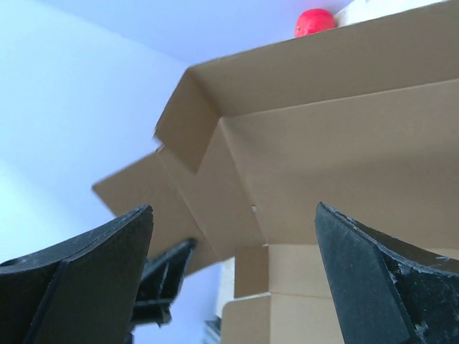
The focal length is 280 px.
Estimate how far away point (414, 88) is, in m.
0.212
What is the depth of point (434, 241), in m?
0.303
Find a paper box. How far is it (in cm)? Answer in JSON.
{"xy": [340, 117], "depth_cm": 23.9}
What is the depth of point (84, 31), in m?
0.714
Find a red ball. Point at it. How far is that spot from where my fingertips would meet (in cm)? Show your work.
Where the fingertips would meet: pixel (232, 210), depth ≈ 14.9 cm
Red ball: pixel (314, 21), depth ≈ 53.9 cm
Ahead = object depth − fingertip depth = 53.9 − 14.9 = 39.0 cm
Right of the fingertips ≈ 15.4 cm
Down from the fingertips ≈ -31.7 cm
Distance = √(ahead² + right² + down²) = √(39.0² + 15.4² + (-31.7)²) = 52.6 cm
